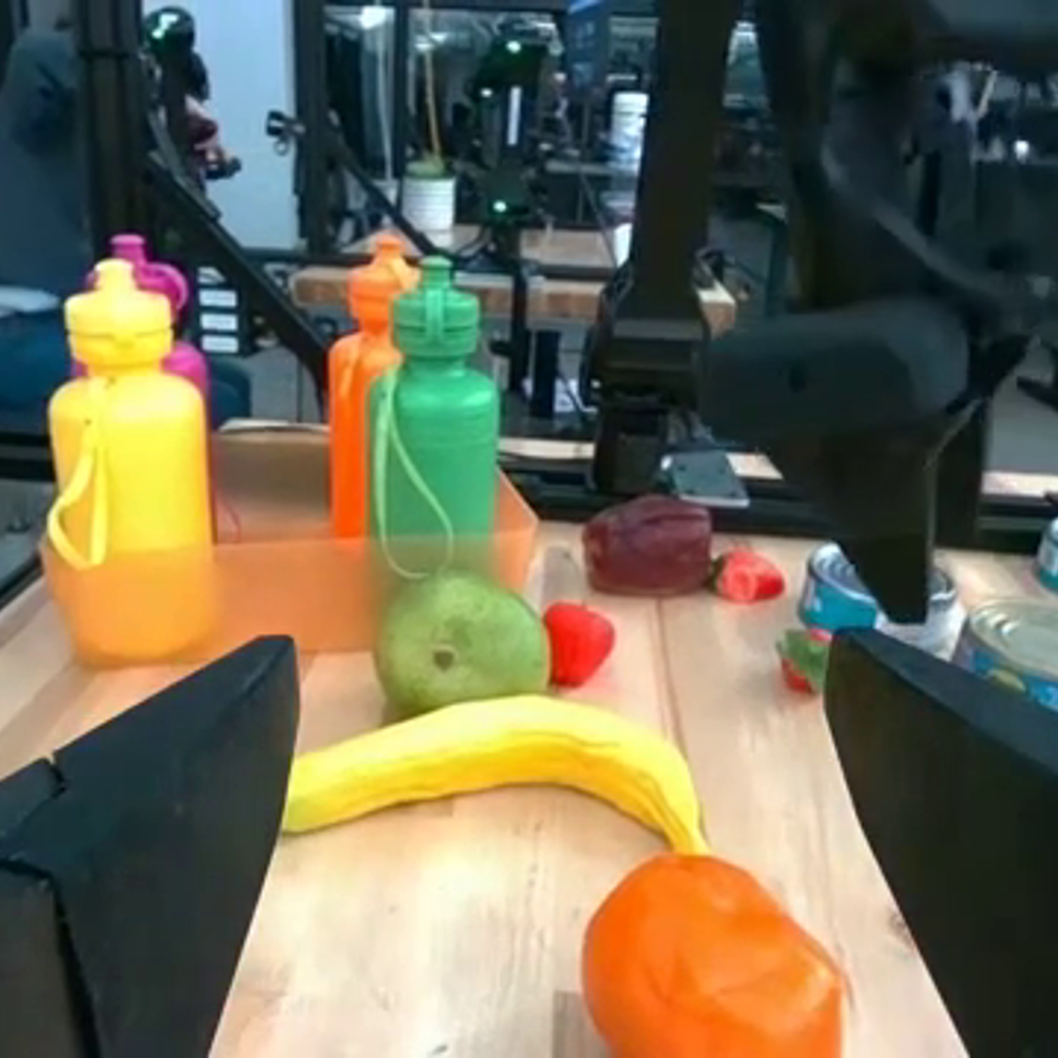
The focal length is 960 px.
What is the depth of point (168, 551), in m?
0.458
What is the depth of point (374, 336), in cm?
54.5
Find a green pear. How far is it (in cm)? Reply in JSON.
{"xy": [462, 648], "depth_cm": 42.0}
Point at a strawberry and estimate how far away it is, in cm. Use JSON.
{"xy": [580, 633], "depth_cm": 48.8}
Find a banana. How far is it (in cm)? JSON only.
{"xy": [515, 739], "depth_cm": 39.7}
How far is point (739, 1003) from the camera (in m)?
0.247
